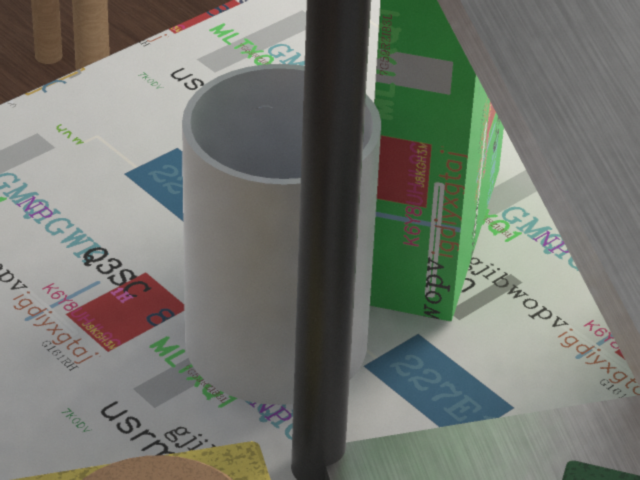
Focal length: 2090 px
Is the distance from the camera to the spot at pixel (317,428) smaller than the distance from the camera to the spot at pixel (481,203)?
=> Yes
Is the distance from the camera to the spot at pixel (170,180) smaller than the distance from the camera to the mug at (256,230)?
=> No
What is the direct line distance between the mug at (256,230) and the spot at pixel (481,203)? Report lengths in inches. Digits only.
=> 5.9
